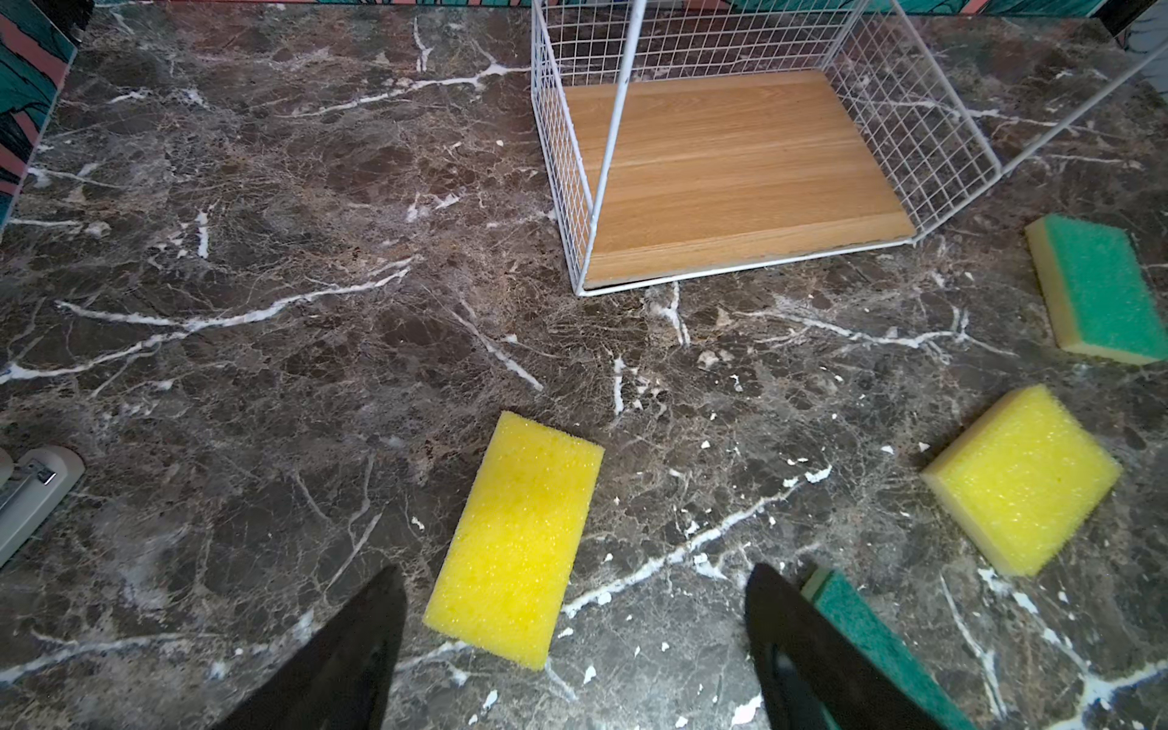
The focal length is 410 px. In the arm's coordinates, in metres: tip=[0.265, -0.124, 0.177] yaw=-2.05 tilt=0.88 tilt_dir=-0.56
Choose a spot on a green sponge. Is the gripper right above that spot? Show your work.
Green sponge: pixel (829, 591)
Where the gripper would land: (541, 563)
Offset right in the picture ~ 0.166 m
Offset up in the picture ~ -0.016 m
Picture right, in the arm's axes = (cos(yaw), sin(yaw)) = (cos(-2.05), sin(-2.05)) = (-0.461, -0.887)
Picture up, in the arm's axes = (-sin(yaw), cos(yaw)) = (0.887, -0.461)
Move = offset right * picture right + offset up * picture up = 0.166 * (-0.461, -0.887) + (-0.016) * (0.887, -0.461) = (-0.091, -0.140) m
Goal = tip + move = (0.265, -0.124) + (-0.091, -0.140) = (0.174, -0.264) m
Distance to move = sqrt((-0.091)**2 + (-0.140)**2) = 0.167 m
Lined up (within 0.02 m)? 0.167 >= 0.02, so no
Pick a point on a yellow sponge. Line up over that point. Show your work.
Yellow sponge: pixel (496, 599)
Where the gripper would land: (541, 563)
Offset right in the picture ~ -0.024 m
Offset up in the picture ~ -0.016 m
Picture right, in the arm's axes = (cos(yaw), sin(yaw)) = (cos(-2.05), sin(-2.05)) = (-0.461, -0.887)
Picture up, in the arm's axes = (-sin(yaw), cos(yaw)) = (0.887, -0.461)
Move = offset right * picture right + offset up * picture up = -0.024 * (-0.461, -0.887) + (-0.016) * (0.887, -0.461) = (-0.003, 0.029) m
Goal = tip + move = (0.265, -0.124) + (-0.003, 0.029) = (0.262, -0.095) m
Distance to move = sqrt((-0.003)**2 + 0.029**2) = 0.029 m
Lined up already (within 0.02 m)? 0.029 >= 0.02, so no
